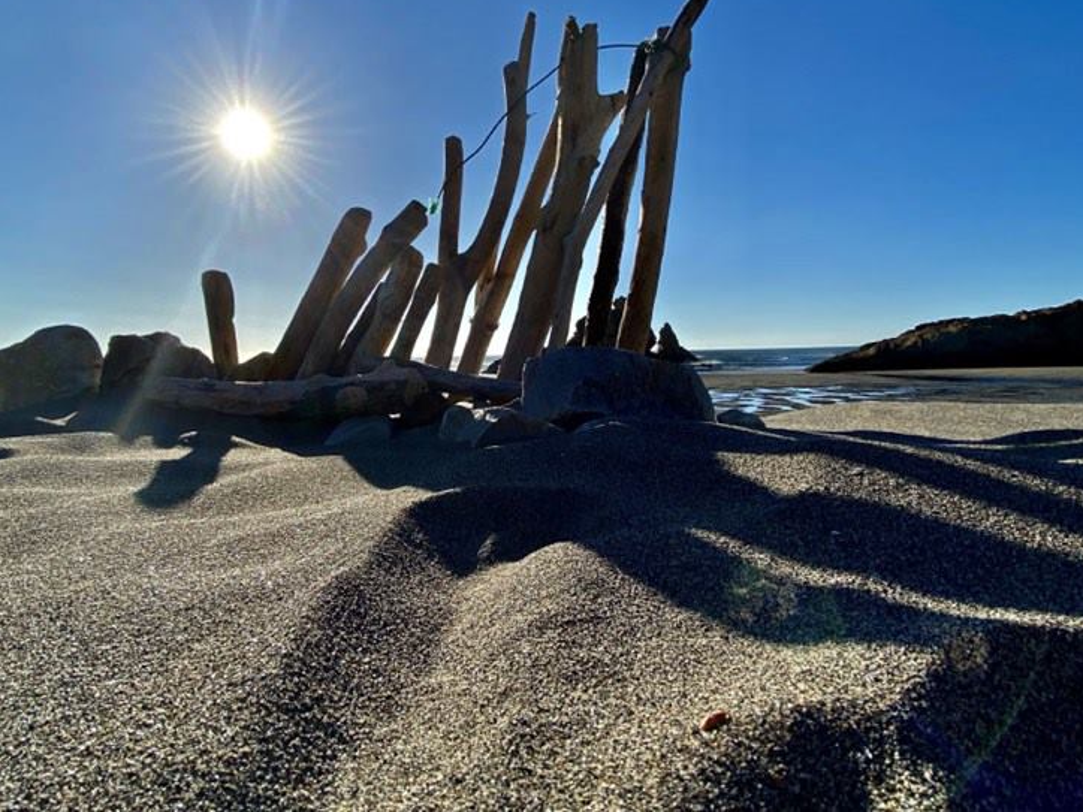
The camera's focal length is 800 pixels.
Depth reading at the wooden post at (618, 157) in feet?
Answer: approx. 5.1 feet
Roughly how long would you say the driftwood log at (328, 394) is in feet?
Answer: approx. 2.5 feet
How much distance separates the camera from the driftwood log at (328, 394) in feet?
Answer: approx. 5.3 feet
